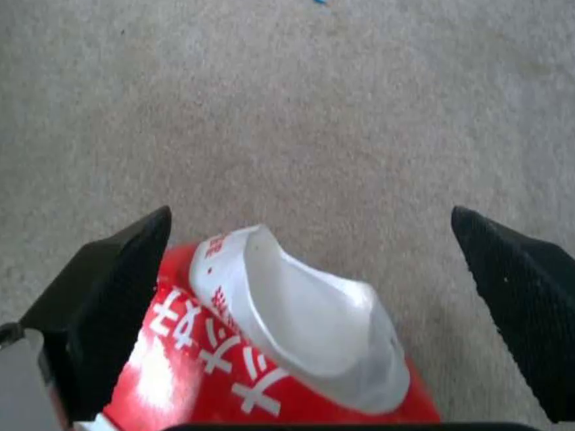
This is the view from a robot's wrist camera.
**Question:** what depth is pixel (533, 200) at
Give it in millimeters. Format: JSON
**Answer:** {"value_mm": 232}

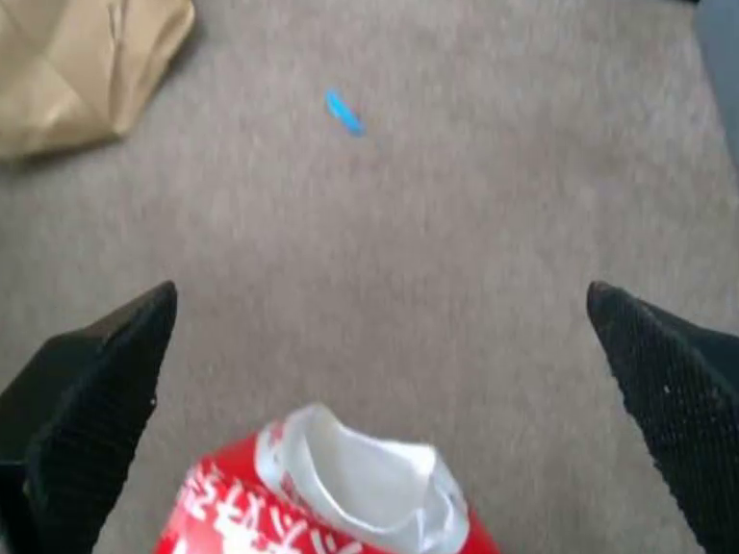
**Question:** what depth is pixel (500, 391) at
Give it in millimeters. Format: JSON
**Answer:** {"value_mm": 273}

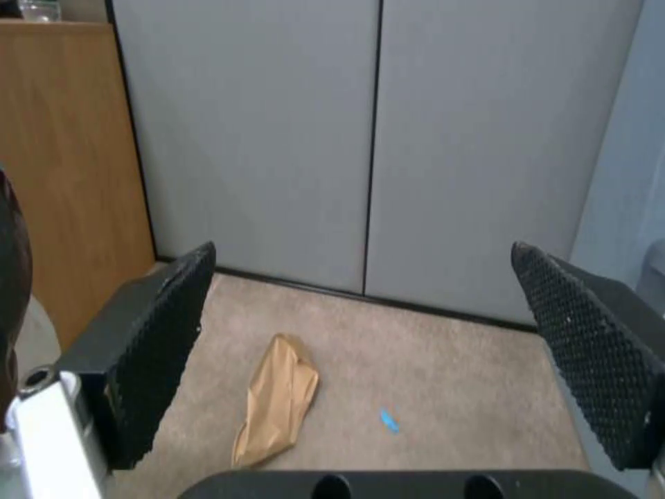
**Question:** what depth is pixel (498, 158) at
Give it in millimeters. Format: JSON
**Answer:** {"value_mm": 671}

